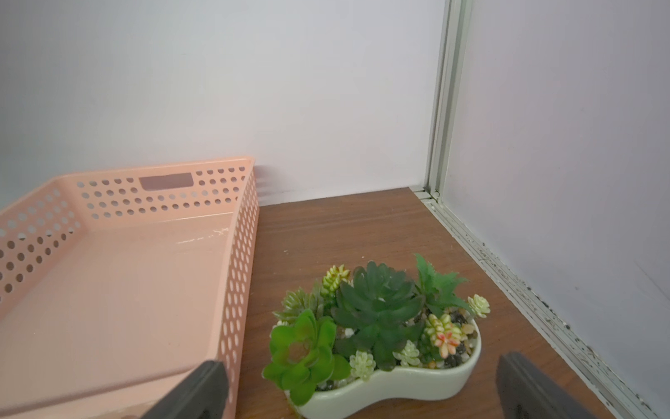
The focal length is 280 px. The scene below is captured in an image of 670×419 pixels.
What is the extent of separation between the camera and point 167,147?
1.447 feet

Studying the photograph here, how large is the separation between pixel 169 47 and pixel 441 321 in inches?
17.94

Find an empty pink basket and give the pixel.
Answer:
(238, 307)

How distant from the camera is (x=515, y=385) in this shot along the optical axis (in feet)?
0.27

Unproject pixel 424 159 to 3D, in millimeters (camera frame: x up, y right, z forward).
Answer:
(92, 179, 551)

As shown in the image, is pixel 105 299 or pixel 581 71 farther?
pixel 105 299

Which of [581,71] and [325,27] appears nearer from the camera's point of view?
[581,71]

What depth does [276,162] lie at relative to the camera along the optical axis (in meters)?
0.49

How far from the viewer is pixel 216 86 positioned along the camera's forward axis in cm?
42.2

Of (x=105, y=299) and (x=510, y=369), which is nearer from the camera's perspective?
(x=510, y=369)

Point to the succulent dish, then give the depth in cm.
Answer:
(376, 324), 18.9 cm

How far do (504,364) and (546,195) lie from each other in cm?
31.8

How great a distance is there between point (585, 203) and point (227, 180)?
45.6cm

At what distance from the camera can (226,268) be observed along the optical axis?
0.770 ft

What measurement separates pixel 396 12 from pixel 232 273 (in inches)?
16.85

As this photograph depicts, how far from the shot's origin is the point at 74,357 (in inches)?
10.42

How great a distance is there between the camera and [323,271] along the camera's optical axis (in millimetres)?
351

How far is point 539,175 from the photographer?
0.34 m

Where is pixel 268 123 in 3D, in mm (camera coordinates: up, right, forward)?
(130, -107, 458)
